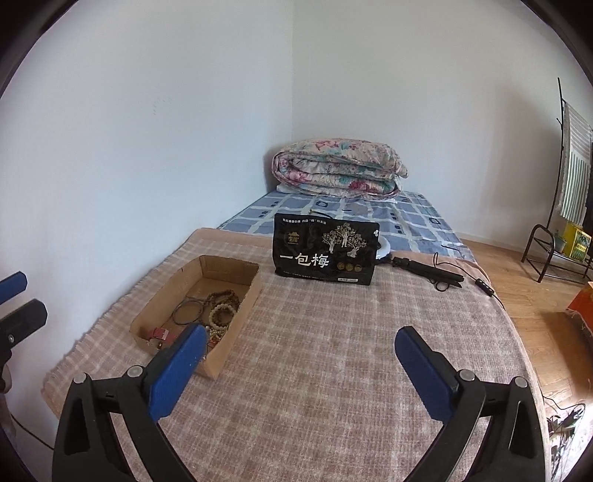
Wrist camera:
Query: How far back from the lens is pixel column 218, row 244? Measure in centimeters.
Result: 69cm
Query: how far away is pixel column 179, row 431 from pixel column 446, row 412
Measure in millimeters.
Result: 331mm
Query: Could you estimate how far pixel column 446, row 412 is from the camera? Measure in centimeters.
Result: 5cm
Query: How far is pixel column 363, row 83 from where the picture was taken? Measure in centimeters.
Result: 121cm
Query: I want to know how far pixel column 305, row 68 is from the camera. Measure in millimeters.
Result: 1233mm
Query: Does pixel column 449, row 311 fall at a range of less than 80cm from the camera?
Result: yes
